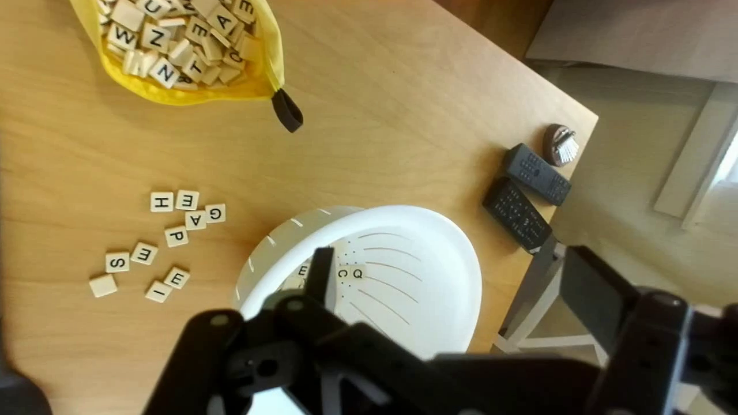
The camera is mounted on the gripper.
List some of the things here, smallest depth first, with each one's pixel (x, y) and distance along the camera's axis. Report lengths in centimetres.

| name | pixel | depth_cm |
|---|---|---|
| yellow bag | [265, 80] | 36.3 |
| white plastic basket | [420, 286] | 48.3 |
| black remote control | [520, 163] | 59.5 |
| black remote control | [504, 200] | 60.6 |
| round metal object | [555, 135] | 62.8 |

